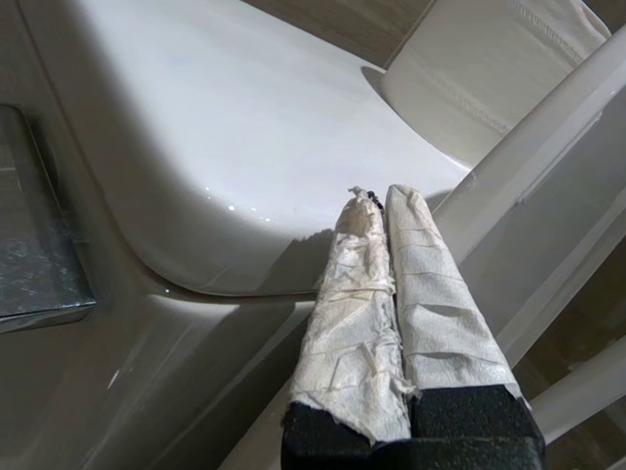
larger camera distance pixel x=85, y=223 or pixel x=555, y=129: pixel x=85, y=223
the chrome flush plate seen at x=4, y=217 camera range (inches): 5.2
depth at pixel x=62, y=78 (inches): 5.5
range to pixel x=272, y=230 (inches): 4.6
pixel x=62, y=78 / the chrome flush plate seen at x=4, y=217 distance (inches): 1.7
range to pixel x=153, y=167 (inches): 4.5
